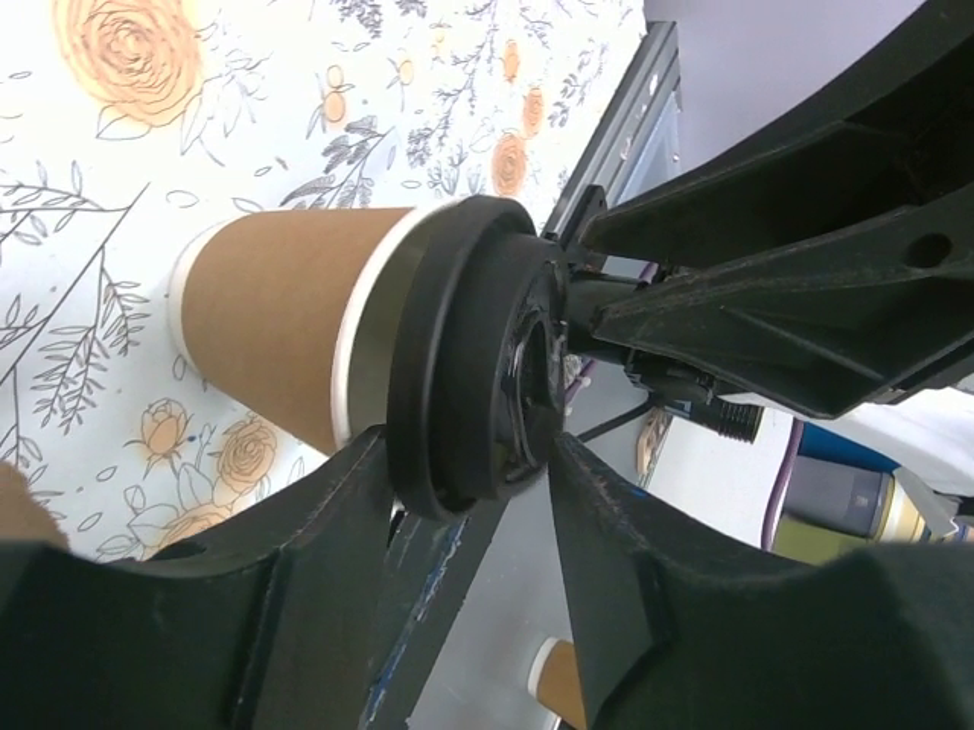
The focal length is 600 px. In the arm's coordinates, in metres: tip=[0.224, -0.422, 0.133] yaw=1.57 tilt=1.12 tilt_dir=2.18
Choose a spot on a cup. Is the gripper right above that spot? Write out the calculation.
Cup: at (285, 300)
Going straight down, the gripper lands at: (219, 375)
Offset right in the image ≈ -0.011 m (measured in the arm's xy plane; from this camera angle, the point appears right of the landing spot)
Offset up in the image ≈ 0.033 m
Image right, in the arm's axes = (cos(yaw), sin(yaw)) = (cos(1.57), sin(1.57)) = (0.001, 1.000)
Image up, in the arm's axes = (-sin(yaw), cos(yaw)) = (-1.000, 0.001)
Move = offset right · image right + offset up · image up = -0.011 · (0.001, 1.000) + 0.033 · (-1.000, 0.001) = (-0.033, -0.011) m
New position = tip + move = (0.224, -0.422) + (-0.033, -0.011) = (0.191, -0.433) m
Distance to move = √((-0.033)² + (-0.011)²) = 0.035 m
Lined up (within 0.02 m)? 0.035 ≥ 0.02, so no
